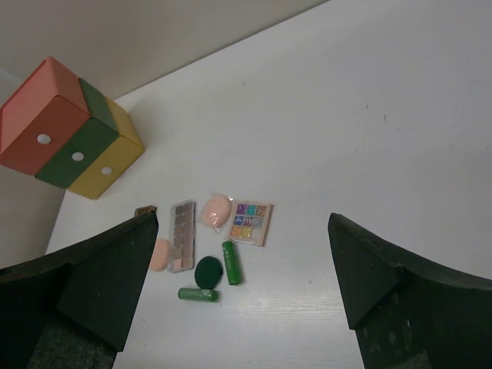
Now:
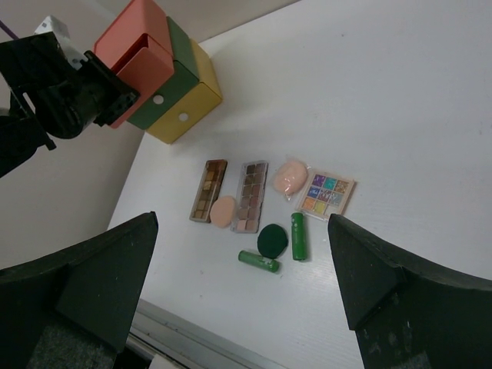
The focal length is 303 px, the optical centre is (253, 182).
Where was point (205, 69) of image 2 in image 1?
[123, 123]
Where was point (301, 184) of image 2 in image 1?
[227, 215]
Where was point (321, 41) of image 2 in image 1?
[227, 89]
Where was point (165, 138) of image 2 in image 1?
[89, 194]
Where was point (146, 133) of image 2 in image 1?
[67, 191]
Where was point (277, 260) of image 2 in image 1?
[216, 289]
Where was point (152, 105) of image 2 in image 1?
[71, 162]
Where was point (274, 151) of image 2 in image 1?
[198, 189]
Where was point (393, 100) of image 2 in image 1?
[291, 132]
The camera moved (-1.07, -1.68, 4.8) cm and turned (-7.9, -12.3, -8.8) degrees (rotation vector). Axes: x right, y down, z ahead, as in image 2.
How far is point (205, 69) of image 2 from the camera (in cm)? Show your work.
In image 1: (123, 123)
Lens distortion: small
Without the rotation = (123, 123) rotated by (7.9, 12.3, 8.8) degrees = (204, 69)
Disparity in x = 204 - 205 = -1 px, too small to triangulate
Depth ≈ 70.5 cm
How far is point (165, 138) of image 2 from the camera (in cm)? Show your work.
In image 1: (89, 194)
Lens distortion: small
Without the rotation = (89, 194) rotated by (7.9, 12.3, 8.8) degrees = (167, 134)
Disparity in y = 134 - 138 = -4 px, too small to triangulate
Depth ≈ 73.6 cm
